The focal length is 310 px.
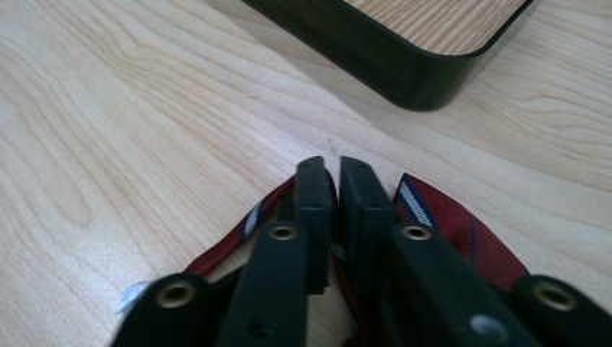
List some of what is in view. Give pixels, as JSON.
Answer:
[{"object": "dark red striped tie", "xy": [462, 232]}]

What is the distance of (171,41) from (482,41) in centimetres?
14.3

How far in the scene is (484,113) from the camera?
129 millimetres

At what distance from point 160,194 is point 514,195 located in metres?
0.13

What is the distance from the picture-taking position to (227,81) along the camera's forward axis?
13.8 centimetres

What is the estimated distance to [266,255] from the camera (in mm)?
63

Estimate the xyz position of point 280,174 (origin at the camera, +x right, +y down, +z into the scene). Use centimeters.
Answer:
(-0.9, 0.0, 11.8)

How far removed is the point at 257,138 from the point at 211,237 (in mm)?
42

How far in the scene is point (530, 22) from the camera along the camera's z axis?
0.15 metres

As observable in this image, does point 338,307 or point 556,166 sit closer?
point 338,307

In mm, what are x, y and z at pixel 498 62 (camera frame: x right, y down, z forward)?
(88, -51, 141)

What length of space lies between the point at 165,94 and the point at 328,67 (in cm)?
7.3

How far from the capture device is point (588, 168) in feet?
0.39

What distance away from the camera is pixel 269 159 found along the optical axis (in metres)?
0.12

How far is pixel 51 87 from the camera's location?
137 millimetres

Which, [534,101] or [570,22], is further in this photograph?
[570,22]

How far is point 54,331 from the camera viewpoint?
0.312 feet
